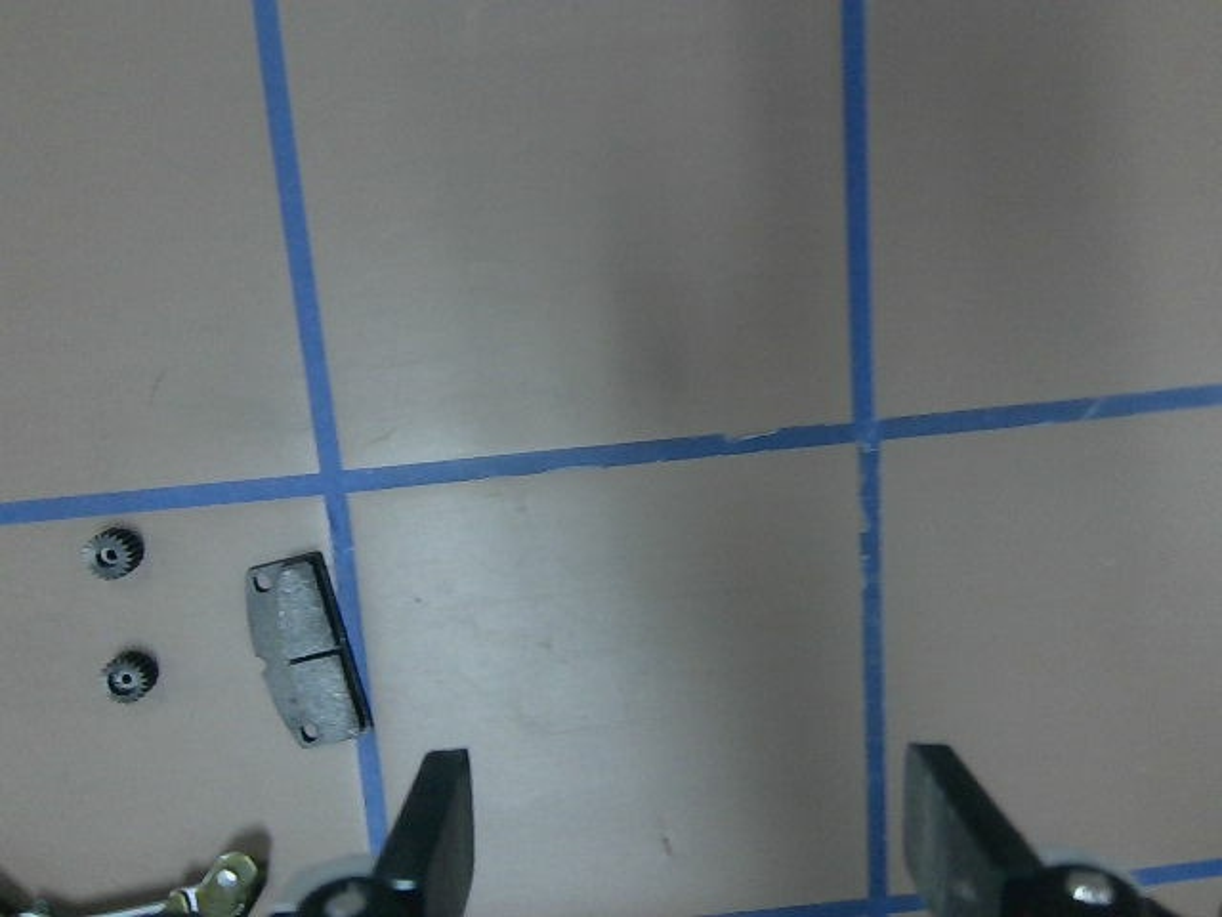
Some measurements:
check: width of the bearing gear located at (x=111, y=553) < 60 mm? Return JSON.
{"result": true}
